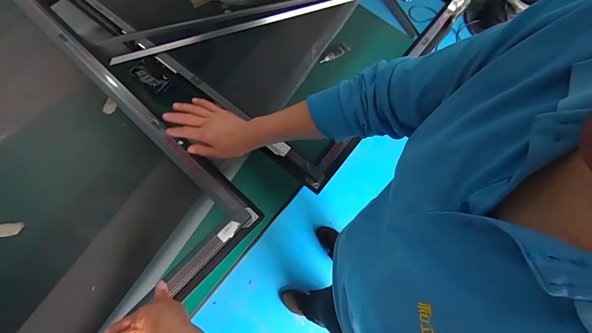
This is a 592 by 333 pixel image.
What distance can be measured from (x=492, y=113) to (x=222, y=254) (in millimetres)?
452

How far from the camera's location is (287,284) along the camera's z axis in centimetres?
131.0

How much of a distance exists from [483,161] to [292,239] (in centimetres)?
121.3

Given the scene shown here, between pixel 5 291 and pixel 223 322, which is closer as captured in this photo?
pixel 5 291

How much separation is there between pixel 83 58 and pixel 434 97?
0.676 meters

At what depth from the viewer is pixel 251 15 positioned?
26.94 inches

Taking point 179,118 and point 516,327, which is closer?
point 516,327

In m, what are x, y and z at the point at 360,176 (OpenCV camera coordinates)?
(0.309, 0.046, 1.406)

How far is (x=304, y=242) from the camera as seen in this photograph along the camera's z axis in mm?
1387

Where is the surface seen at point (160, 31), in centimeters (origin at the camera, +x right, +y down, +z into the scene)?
(-29.9, -29.7, 65.3)

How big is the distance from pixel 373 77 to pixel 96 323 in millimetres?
603

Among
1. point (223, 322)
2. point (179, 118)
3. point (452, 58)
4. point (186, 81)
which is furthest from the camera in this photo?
point (223, 322)

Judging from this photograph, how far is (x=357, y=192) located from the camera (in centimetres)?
141.7

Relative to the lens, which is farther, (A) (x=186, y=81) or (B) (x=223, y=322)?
(B) (x=223, y=322)

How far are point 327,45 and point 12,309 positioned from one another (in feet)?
2.939

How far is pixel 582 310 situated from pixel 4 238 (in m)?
0.894

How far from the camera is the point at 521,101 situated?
230 millimetres

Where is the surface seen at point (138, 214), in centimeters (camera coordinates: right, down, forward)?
(-29.8, 9.0, 56.1)

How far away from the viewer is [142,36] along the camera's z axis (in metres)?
0.644

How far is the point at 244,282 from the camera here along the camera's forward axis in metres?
1.316

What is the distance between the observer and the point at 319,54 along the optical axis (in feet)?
2.647

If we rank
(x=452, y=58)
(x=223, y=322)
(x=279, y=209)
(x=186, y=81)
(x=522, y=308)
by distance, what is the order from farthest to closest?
(x=223, y=322)
(x=279, y=209)
(x=186, y=81)
(x=452, y=58)
(x=522, y=308)

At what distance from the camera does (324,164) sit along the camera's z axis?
0.576 m
